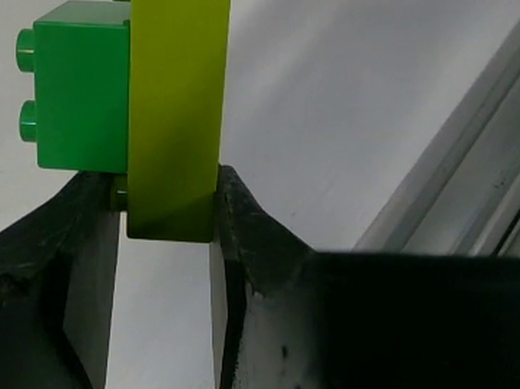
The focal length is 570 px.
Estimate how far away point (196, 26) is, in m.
0.11
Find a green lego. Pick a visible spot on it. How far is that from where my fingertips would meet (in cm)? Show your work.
Where the fingertips would meet: pixel (164, 175), depth ≈ 14.9 cm
Green lego: pixel (75, 49), depth ≈ 11.4 cm
Forward = object depth - fingertip depth = 11.4 - 14.9 = -3.5 cm
Right of the fingertips ≈ -1.7 cm
Down from the fingertips ≈ -2.9 cm
Distance = √(forward² + right² + down²) = √((-3.5)² + (-1.7)² + (-2.9)²) = 4.9 cm
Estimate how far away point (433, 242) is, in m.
0.29
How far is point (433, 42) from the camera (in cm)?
30.8
